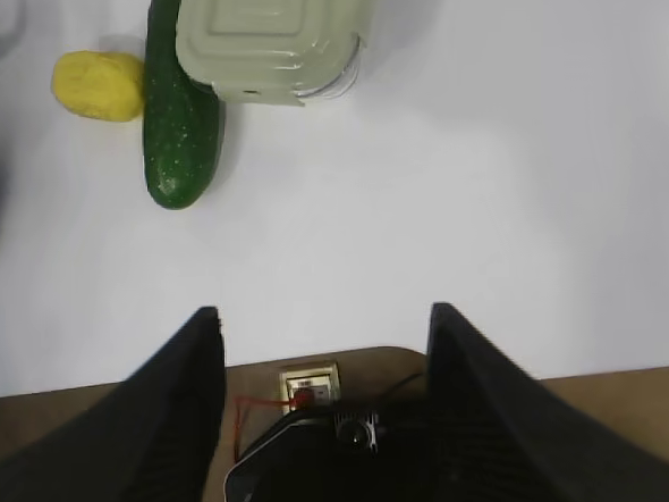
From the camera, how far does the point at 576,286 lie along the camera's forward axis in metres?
0.272

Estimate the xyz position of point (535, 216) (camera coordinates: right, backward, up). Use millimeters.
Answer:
(101, -280, 17)

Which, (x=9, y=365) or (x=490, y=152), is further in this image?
(x=9, y=365)

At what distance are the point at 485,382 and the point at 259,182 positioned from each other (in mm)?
263

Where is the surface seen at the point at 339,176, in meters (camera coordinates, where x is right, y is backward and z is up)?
(0.003, -0.317, 0.043)

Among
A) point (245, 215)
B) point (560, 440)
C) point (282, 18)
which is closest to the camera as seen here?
point (560, 440)

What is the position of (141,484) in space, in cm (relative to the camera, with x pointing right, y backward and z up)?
(-2.5, -7.4, -3.0)

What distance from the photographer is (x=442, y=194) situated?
297mm

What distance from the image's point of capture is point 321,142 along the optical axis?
322 mm

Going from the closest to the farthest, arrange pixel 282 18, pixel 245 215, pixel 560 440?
pixel 560 440, pixel 282 18, pixel 245 215

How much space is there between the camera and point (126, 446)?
72 mm

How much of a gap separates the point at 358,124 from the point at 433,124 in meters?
0.043

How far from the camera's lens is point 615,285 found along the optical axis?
267mm

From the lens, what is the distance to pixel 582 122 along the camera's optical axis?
276 mm

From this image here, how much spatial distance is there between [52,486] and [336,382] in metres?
0.258

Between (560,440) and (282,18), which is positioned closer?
(560,440)

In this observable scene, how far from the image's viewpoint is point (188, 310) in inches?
13.56

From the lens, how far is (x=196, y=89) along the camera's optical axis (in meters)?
0.318

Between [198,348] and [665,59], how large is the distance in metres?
0.268

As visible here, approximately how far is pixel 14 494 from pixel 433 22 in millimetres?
301

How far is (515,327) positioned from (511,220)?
0.175ft

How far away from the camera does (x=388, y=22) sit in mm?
314

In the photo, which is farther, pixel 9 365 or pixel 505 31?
pixel 9 365
